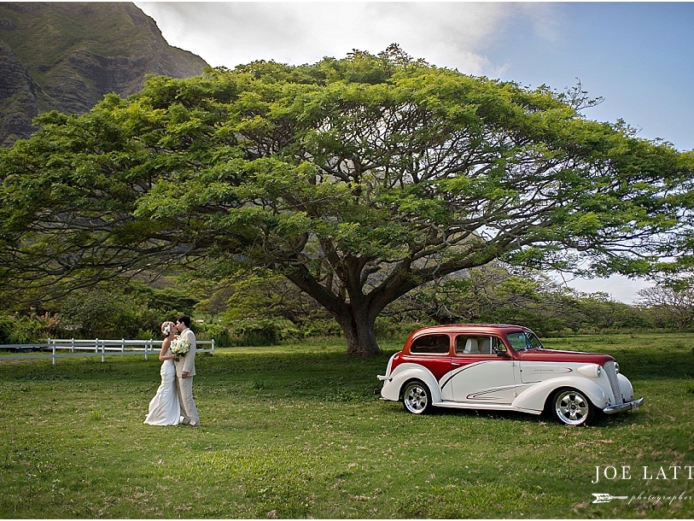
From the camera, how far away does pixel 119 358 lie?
24.9m

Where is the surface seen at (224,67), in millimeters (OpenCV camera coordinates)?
(-3311, -5187, 17897)

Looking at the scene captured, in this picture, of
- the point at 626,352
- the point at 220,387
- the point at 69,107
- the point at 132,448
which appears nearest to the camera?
the point at 132,448

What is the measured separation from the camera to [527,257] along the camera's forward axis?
14233 millimetres

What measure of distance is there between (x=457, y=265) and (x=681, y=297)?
5.61 meters

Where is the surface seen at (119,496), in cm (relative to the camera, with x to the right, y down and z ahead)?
(-223, 232, 653)

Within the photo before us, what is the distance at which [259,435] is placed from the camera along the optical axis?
9.27m

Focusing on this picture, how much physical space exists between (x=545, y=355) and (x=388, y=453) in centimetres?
315

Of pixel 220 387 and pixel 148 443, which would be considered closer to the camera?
pixel 148 443

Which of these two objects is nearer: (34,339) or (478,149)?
(478,149)

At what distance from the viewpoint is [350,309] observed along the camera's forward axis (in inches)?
847

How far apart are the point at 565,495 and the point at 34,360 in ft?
70.2

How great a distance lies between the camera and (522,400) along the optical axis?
32.2ft

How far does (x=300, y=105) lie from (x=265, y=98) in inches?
82.1

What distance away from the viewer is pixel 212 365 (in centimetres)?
2072

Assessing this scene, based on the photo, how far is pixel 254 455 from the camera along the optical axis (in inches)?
312

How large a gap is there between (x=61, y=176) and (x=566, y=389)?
11777mm

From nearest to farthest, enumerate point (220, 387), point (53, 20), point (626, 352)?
point (220, 387), point (626, 352), point (53, 20)

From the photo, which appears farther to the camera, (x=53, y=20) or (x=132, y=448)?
(x=53, y=20)

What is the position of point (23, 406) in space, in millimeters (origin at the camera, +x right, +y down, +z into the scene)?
(-5874, 2643, 12085)

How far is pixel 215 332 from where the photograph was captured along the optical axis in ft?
107

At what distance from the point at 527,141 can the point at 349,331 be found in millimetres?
8383

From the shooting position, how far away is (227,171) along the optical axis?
45.8 feet
